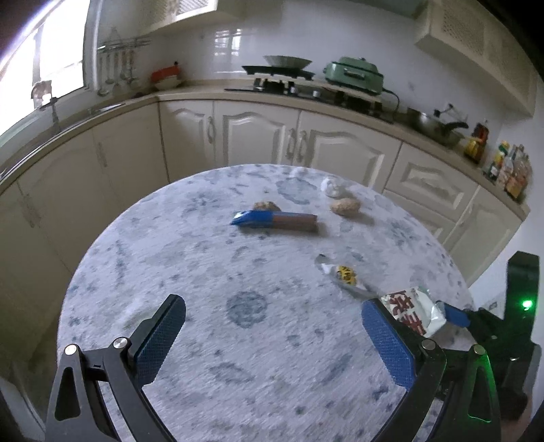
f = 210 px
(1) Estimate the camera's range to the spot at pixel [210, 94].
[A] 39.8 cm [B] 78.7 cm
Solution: [B]
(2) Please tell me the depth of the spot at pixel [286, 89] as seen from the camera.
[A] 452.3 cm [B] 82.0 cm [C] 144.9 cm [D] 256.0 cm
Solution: [B]
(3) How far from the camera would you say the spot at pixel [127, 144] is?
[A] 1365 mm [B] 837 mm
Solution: [B]
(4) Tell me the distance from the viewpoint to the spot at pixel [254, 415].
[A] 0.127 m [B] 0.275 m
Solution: [A]
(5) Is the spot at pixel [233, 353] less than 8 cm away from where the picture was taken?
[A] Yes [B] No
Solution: [B]
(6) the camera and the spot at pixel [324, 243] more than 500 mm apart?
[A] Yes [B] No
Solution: [B]
